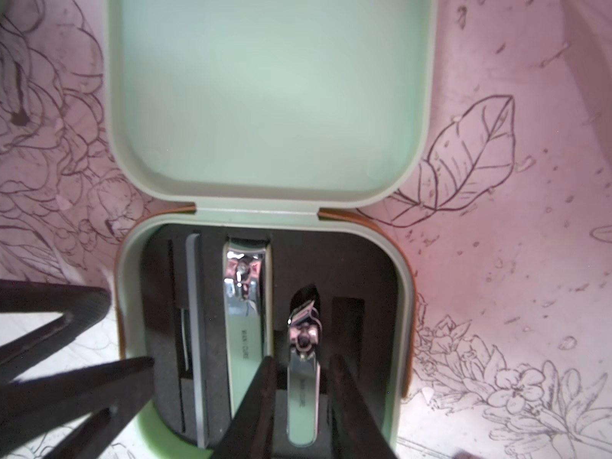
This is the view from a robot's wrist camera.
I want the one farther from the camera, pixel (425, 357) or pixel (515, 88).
Pixel (425, 357).
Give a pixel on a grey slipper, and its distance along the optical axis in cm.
Not in view.
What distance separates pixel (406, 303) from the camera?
9.2 cm.
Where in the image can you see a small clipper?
(302, 393)
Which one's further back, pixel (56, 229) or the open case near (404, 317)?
Pixel (56, 229).
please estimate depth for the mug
Not in this picture.
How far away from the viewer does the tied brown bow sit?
Tied brown bow not visible.
